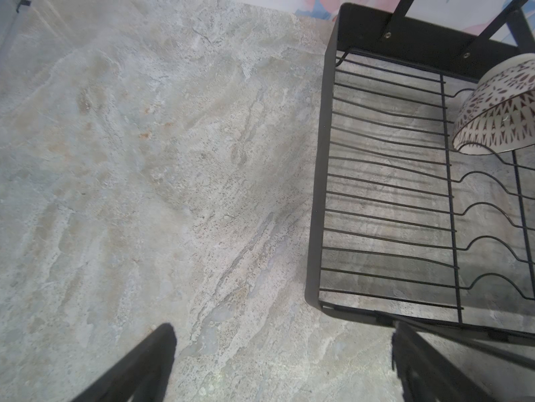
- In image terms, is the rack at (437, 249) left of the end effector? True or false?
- false
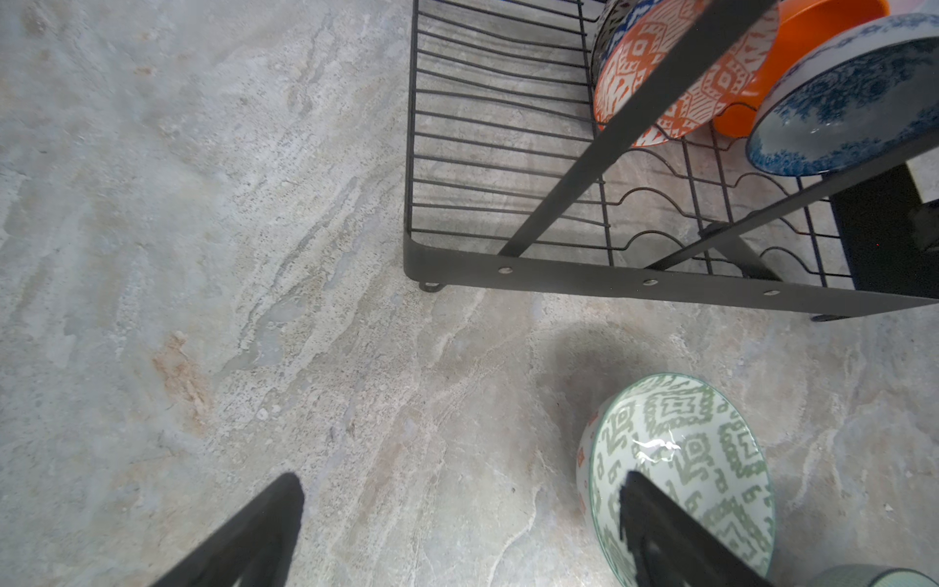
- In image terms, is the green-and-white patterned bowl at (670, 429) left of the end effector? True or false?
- false
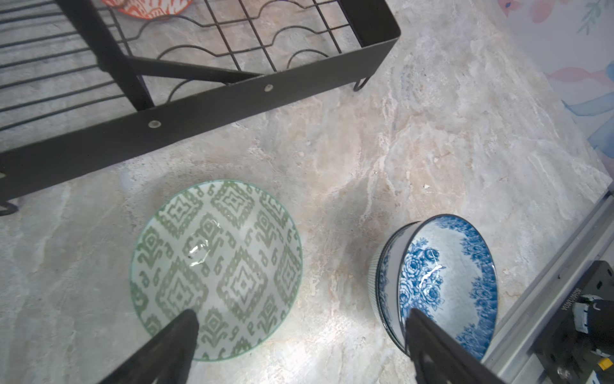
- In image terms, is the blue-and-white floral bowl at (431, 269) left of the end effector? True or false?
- false
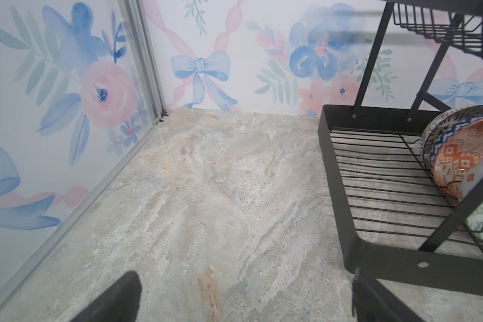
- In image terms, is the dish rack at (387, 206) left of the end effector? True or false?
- false
